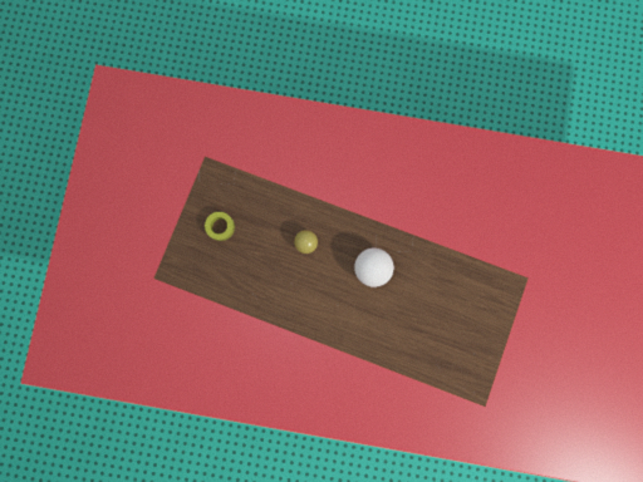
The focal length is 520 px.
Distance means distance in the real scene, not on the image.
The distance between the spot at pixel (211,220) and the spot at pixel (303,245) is 179 millimetres.
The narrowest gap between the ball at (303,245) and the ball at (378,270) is 76 millimetres.
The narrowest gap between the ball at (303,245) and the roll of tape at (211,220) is 117 millimetres.
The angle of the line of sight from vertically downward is 7°.
